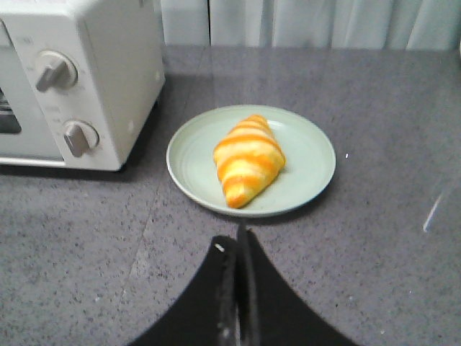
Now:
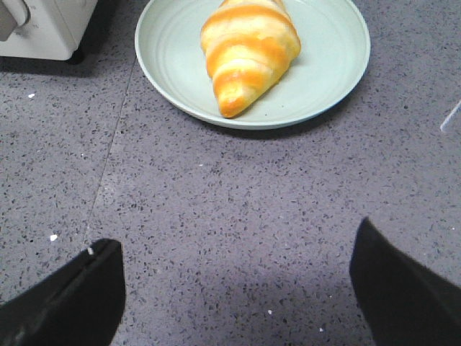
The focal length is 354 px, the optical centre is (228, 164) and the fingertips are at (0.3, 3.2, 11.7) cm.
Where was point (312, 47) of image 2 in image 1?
[294, 161]
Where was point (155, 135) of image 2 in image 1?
[177, 223]
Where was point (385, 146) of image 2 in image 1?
[353, 230]
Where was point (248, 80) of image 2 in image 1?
[247, 182]
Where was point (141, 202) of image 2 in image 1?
[166, 272]
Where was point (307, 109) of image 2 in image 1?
[293, 203]
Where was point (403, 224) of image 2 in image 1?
[370, 288]
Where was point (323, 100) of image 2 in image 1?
[304, 196]
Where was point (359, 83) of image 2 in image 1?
[331, 185]
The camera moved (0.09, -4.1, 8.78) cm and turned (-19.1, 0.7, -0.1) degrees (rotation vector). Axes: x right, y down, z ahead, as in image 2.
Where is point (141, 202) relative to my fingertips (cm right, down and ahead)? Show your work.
In image 1: (166, 272)
Lens distortion: small
Corrected for the turn = (166, 272) rotated by (19.1, -0.7, 0.1) degrees = (164, 151)
Parallax in y = 151 - 202 = -51 px
Pixels from centre = 151 - 164 = -13 px
Depth = (focal length · move down - pixels from centre · move ahead) / parallax = (354 · (-4.1) - (-13) · 8.78) / (-51) = (-1451.4 - (-114.14)) / (-51) = -1337.26 / (-51) = 26.2 cm
Right of the camera = (x - centre x) · depth / focal length = (141 - 228) · 26.2 / 354 = -6.4 cm
Down from the camera = (y - centre y) · depth / focal length = (202 - 164) · 26.2 / 354 = 2.8 cm
From the fingertips = (right, down, depth) - fingertips = (-6.4, 2.8, 26.2) - (0.3, 3.2, 11.7) = (-6.7, -0.4, 14.5) cm
Between the fingers? no
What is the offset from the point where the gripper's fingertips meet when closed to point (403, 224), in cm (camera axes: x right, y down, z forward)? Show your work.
In image 1: (370, 288)
Lens distortion: small
Corrected for the turn = (370, 288) rotated by (19.1, -0.7, 0.1) degrees = (357, 165)
Parallax in y = 165 - 224 = -59 px
Pixels from centre = 165 - 164 = 1 px
Depth = (focal length · move down - pixels from centre · move ahead) / parallax = (354 · (-4.1) - 1 · 8.78) / (-59) = (-1451.4 - 8.78) / (-59) = -1460.18 / (-59) = 24.7 cm
Right of the camera = (x - centre x) · depth / focal length = (403 - 228) · 24.7 / 354 = 12.2 cm
Down from the camera = (y - centre y) · depth / focal length = (224 - 164) · 24.7 / 354 = 4.2 cm
From the fingertips = (right, down, depth) - fingertips = (12.2, 4.2, 24.7) - (0.3, 3.2, 11.7) = (11.9, 1.0, 13.0) cm
Between the fingers? no
